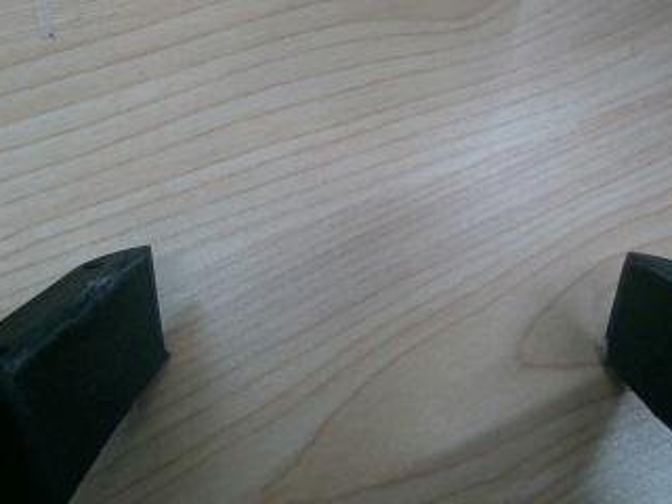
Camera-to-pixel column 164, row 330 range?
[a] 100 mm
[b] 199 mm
[a] 100 mm
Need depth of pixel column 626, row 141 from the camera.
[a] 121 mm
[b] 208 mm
[a] 121 mm
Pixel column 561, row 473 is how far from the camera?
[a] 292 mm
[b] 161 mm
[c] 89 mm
[c] 89 mm
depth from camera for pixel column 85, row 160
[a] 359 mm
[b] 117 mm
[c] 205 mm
[b] 117 mm
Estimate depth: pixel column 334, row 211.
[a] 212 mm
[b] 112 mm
[b] 112 mm
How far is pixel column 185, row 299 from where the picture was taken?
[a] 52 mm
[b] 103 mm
[b] 103 mm
